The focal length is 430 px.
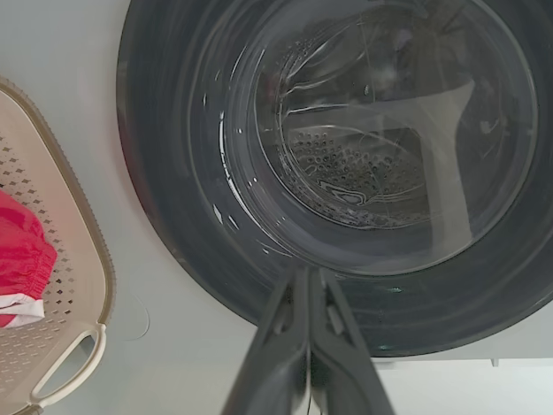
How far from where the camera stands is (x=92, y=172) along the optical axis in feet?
1.516

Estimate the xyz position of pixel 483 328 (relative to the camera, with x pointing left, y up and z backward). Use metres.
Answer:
(-0.204, -0.120, -0.401)

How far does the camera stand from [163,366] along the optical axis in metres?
0.572

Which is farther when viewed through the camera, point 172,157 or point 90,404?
point 90,404

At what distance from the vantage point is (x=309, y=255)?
1.553 feet

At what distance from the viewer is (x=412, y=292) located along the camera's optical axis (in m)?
0.433

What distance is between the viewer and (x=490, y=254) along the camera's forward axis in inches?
15.40

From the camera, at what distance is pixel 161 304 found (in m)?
0.527

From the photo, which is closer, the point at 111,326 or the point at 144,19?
the point at 144,19

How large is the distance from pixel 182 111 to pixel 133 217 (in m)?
0.140

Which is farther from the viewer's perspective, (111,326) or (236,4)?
(111,326)

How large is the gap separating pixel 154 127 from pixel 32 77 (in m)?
0.135

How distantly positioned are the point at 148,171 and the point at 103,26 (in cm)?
13.2

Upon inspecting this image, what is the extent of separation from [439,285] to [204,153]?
26.8 cm

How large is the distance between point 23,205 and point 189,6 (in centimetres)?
25.9

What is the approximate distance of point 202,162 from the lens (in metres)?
0.428

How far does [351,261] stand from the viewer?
46.5 centimetres

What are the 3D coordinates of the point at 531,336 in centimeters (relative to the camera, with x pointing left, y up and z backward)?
(-27.0, -13.7, -42.4)

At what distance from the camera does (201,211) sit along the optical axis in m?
0.432

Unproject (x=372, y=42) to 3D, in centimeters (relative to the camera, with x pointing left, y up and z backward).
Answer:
(-8.9, 15.2, -40.4)

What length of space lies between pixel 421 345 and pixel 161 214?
0.966ft
